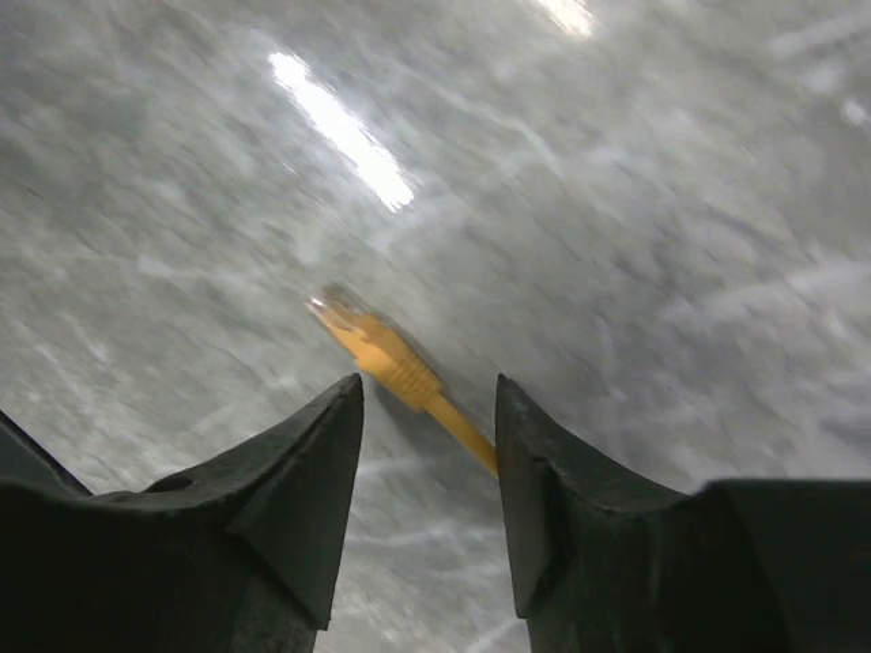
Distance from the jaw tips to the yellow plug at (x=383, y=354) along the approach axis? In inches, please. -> about 0.2 inches
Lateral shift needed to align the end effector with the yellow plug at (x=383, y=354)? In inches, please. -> left 0.5 inches
